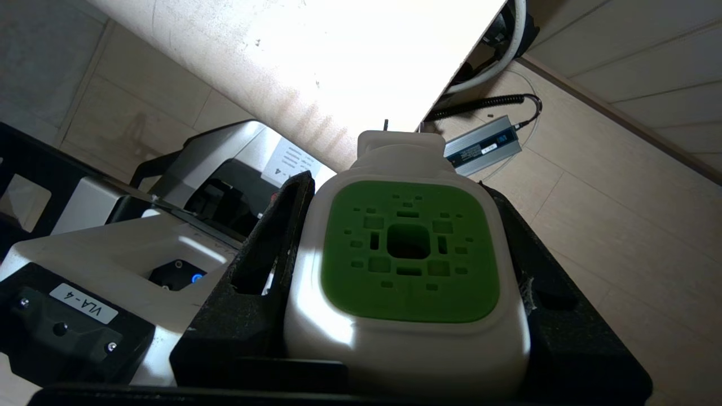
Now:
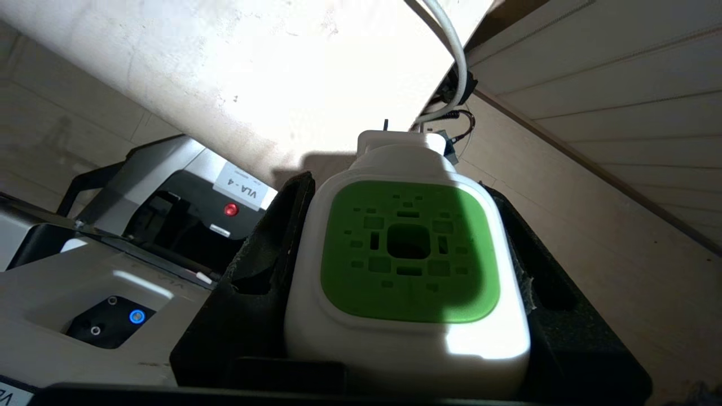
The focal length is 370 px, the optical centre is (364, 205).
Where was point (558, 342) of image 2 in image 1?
on the gripper
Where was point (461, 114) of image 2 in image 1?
[526, 98]
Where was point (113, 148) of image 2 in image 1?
[177, 135]
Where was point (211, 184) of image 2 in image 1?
[259, 173]
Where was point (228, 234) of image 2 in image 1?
hidden
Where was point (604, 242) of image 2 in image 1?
[699, 245]
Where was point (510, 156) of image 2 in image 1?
[582, 145]
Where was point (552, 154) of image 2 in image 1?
[633, 143]
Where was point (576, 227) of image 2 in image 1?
[662, 226]
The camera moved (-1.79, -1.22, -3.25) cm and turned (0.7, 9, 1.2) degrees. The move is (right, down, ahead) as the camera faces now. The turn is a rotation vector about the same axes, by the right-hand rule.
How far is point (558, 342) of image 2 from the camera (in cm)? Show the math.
Match in image 1: it moves with the camera, so can't triangulate
Estimated depth ≈ 7.6 cm
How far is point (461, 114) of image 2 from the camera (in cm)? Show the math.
Match in image 1: (526, 98)
Lens distortion: small
Corrected for the turn = (526, 98) rotated by (-0.7, -9, -1.2) degrees = (458, 106)
Shift in y = 106 − 114 = -8 px, too small to triangulate
Estimated depth ≈ 105.2 cm
